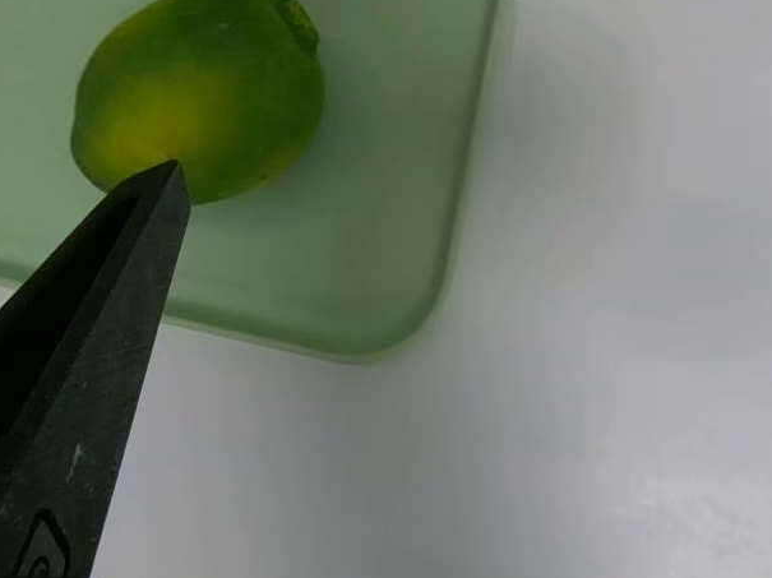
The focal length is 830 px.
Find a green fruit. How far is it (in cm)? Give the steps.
Pixel: (203, 86)
Endpoints: (81, 75), (322, 105)
Apparent span = sqrt((322 - 81)^2 + (105 - 75)^2) = 243 px
Actual span ≈ 7.4 cm
Depth = focal length * actual span / apparent span = 830 * 7.4 / 243 = 25.3 cm
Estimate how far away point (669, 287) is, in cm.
28.4
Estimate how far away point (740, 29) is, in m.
0.28
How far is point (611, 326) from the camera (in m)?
0.28
